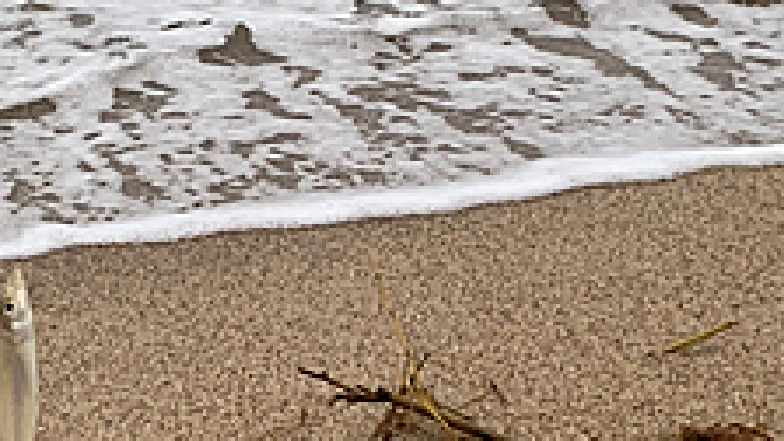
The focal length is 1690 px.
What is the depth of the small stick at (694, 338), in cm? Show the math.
Edges: (661, 356), (737, 324)
Physical size ~ 17.2 cm
Size in the image = sqrt((737 - 661)**2 + (356 - 324)**2) = 82 px
Depth = focal length * physical size / size in the image = 1690 * 17.2 / 82 = 354.5 cm
